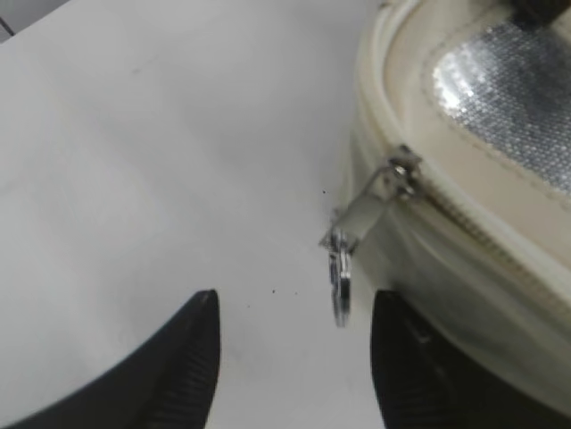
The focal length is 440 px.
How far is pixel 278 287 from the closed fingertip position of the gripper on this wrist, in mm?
106

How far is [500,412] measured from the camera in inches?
2.61

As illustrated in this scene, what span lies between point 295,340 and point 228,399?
1.61 inches

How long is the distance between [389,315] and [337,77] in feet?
0.664

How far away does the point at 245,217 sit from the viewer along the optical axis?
242 millimetres

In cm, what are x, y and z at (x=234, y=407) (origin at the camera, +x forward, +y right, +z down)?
(20.4, -2.4, 9.6)

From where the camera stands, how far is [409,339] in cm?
9.0

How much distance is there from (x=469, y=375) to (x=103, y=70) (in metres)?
0.285

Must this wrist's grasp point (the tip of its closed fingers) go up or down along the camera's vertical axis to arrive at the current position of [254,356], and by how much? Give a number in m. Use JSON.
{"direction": "down", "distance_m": 0.044}

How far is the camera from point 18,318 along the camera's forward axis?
227 millimetres

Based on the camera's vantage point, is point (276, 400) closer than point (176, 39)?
Yes

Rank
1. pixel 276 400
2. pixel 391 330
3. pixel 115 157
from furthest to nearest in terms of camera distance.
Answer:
pixel 115 157 → pixel 276 400 → pixel 391 330

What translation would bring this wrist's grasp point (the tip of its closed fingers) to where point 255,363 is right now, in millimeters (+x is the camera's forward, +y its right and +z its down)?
(91, -17, 47)

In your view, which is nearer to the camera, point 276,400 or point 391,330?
point 391,330

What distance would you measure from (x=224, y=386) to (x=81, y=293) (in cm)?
9.0

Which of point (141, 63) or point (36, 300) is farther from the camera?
point (141, 63)

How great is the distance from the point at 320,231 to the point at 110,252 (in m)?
0.114

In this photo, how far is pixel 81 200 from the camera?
0.252 meters

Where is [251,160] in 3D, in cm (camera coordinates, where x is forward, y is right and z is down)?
(25.6, -2.0, -2.3)

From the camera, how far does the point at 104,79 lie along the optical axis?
0.286 metres

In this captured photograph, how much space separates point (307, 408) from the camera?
0.663ft

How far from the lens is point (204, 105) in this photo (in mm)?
273

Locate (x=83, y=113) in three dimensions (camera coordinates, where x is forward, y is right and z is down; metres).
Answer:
(0.277, -0.127, -0.054)

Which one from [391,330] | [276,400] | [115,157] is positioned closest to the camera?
[391,330]

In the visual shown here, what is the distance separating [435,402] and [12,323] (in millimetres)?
226

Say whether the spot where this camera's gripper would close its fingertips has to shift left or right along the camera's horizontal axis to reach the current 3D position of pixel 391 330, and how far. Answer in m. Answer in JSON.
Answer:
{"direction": "right", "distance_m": 0.022}

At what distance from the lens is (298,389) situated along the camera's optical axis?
20.6cm
